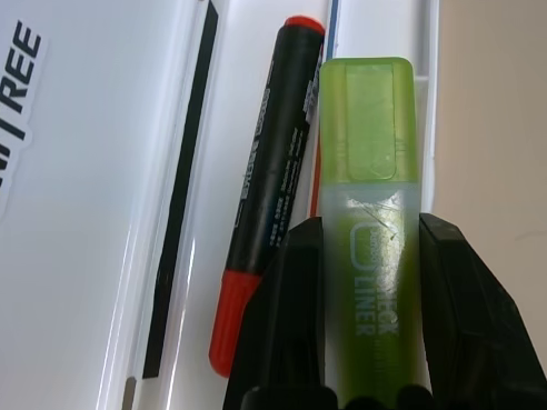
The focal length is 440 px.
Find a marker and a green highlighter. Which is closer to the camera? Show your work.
Marker: pixel (265, 191), depth ≈ 14.4 cm
Green highlighter: pixel (370, 223), depth ≈ 10.4 cm
Compare the depths: 10.4 < 14.4
Answer: green highlighter
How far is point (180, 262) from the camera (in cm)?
15.0
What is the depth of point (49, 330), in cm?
12.1
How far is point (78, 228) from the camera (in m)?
0.129
